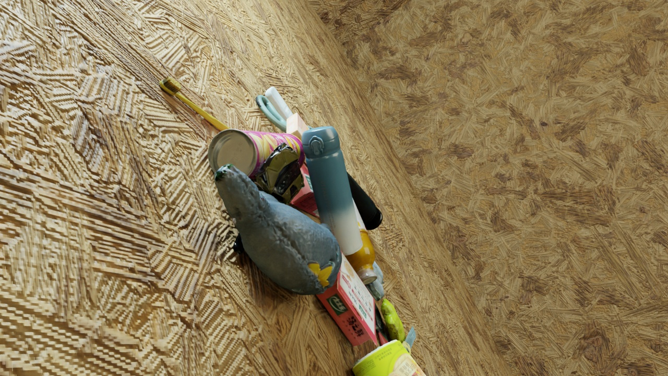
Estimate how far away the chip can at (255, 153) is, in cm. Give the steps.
Opposite edges: (208, 150), (304, 158)
Physical span across the line of sight ≈ 14.3 cm
Apparent span = √((304 − 208)² + (158 − 150)²) = 96 px
Focal length ≈ 480 px
Distance = focal length × physical span / apparent span = 480 × 14.3 / 96 = 71.5 cm
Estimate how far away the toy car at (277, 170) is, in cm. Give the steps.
Opposite edges: (292, 148), (260, 190)
Physical span across the line of sight ≈ 7.3 cm
Apparent span = √((292 − 260)² + (190 − 148)²) = 53 px
Distance = focal length × physical span / apparent span = 480 × 7.3 / 53 = 66.1 cm
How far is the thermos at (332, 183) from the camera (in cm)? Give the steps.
Opposite edges: (317, 127), (350, 255)
Physical span across the line of sight ≈ 22.1 cm
Apparent span = √((350 − 317)² + (255 − 127)²) = 132 px
Distance = focal length × physical span / apparent span = 480 × 22.1 / 132 = 80.4 cm
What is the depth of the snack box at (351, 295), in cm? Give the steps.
Opposite edges: (343, 255), (378, 345)
Physical span across the line of sight ≈ 15.2 cm
Apparent span = √((378 − 343)² + (345 − 255)²) = 97 px
Distance = focal length × physical span / apparent span = 480 × 15.2 / 97 = 75.2 cm
